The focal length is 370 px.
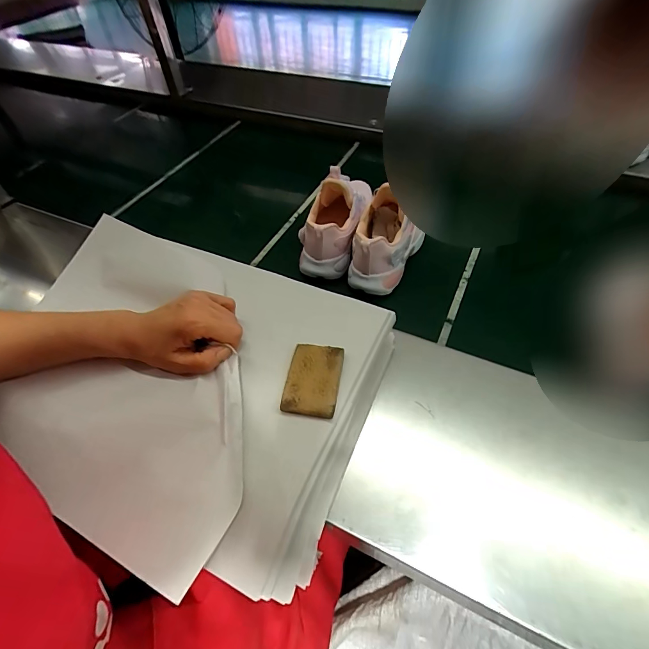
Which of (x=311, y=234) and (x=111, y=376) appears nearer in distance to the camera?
(x=111, y=376)

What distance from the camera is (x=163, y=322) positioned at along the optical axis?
35.5 cm

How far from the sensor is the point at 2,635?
0.170 m

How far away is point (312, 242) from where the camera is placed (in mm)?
541

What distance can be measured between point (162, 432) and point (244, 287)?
0.651ft

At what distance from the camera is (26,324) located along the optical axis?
35.9 cm

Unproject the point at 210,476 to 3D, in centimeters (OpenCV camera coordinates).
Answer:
(-8.5, 11.4, 27.9)

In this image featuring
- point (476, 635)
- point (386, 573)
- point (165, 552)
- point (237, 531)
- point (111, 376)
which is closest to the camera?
point (165, 552)

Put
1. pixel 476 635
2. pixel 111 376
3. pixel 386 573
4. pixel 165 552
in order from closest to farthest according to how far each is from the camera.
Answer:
pixel 165 552
pixel 111 376
pixel 476 635
pixel 386 573

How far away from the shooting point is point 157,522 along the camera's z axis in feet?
0.852

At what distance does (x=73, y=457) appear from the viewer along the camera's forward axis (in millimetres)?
319

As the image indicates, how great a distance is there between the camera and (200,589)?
374 mm

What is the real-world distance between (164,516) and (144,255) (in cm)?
31.2

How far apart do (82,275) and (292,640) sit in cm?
47.2

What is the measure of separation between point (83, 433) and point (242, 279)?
0.229 metres

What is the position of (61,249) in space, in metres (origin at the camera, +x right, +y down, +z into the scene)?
(-0.478, -0.137, 0.677)

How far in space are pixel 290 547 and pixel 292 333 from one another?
224 millimetres

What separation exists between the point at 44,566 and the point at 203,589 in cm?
21.2

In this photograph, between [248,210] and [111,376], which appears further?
[248,210]

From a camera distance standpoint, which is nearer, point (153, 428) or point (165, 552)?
point (165, 552)

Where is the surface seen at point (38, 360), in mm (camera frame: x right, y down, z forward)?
(-281, 36, 366)

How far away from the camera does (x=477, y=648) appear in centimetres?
43.6

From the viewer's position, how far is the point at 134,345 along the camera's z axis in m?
0.363
